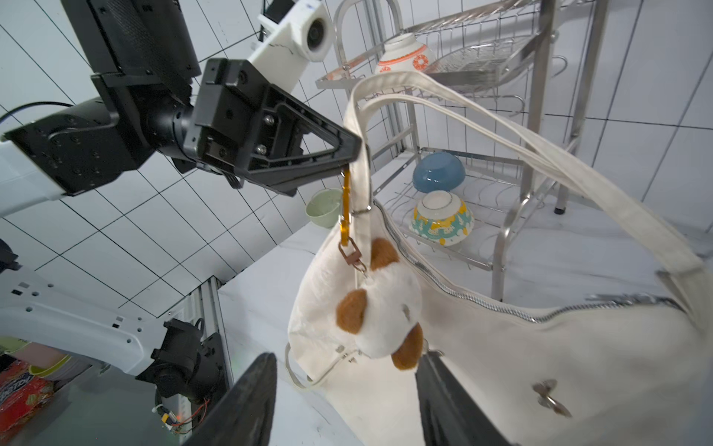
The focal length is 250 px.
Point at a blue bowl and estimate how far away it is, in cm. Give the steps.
Location: (439, 172)
Opposite edges: (413, 174), (464, 168)
Apparent size = √((464 − 413)² + (174 − 168)²) = 51 px
True size ≈ 10.7 cm
Depth = focal length × true size ÷ apparent size = 250 × 10.7 ÷ 51 = 52.5 cm
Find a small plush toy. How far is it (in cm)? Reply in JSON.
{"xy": [380, 310], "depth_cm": 17.3}
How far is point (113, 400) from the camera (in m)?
0.53
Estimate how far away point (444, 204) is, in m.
0.44
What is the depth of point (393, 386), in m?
0.37
